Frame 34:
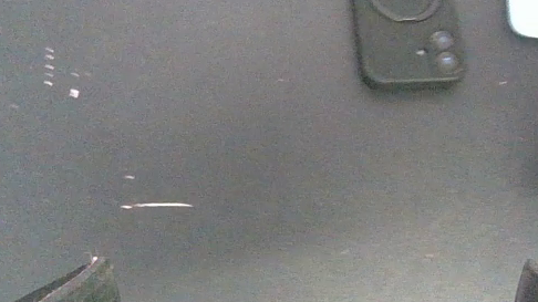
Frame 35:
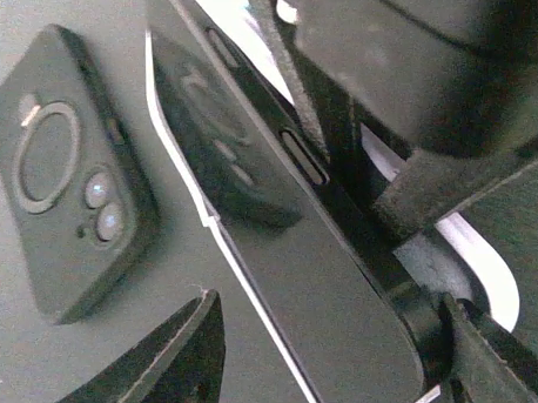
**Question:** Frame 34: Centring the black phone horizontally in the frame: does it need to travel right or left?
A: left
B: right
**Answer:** A

